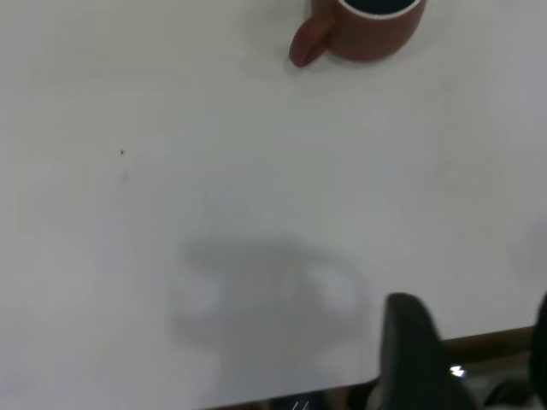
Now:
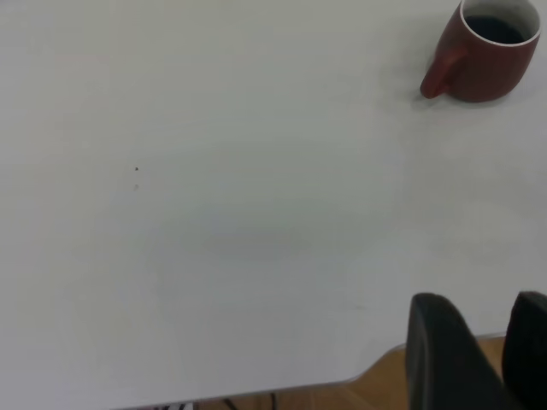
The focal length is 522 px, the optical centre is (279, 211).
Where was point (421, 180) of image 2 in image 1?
[448, 157]
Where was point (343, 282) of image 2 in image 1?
[359, 282]
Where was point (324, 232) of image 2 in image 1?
[338, 226]
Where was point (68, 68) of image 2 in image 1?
[18, 16]
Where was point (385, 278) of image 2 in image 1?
[404, 277]
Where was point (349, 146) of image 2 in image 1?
[365, 115]
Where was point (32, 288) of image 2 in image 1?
[33, 301]
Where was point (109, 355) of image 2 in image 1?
[125, 368]
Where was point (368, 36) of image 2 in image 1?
out of view
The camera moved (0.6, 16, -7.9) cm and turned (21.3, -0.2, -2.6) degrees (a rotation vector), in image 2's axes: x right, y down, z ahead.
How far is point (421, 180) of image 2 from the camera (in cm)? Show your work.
In image 1: (448, 157)
Lens distortion: small
Corrected for the turn = (448, 157) rotated by (-21.3, 0.2, 2.6) degrees = (454, 363)
Parallax in y = 363 - 180 = 183 px
Pixels from centre = 363 - 211 = 152 px
Depth = (focal length × move down - pixels from centre × move ahead) / parallax = (522 × 16 - 152 × (-7.9)) / 183 = (8352 - (-1200.8)) / 183 = 9552.8 / 183 = 52.2 cm
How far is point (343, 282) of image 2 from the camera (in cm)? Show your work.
In image 1: (359, 282)
Lens distortion: small
Corrected for the turn = (359, 282) rotated by (-21.3, 0.2, 2.6) degrees = (363, 505)
Parallax in y = 505 - 282 = 223 px
Pixels from centre = 505 - 211 = 294 px
Depth = (focal length × move down - pixels from centre × move ahead) / parallax = (522 × 16 - 294 × (-7.9)) / 223 = (8352 - (-2322.6)) / 223 = 10674.6 / 223 = 47.9 cm
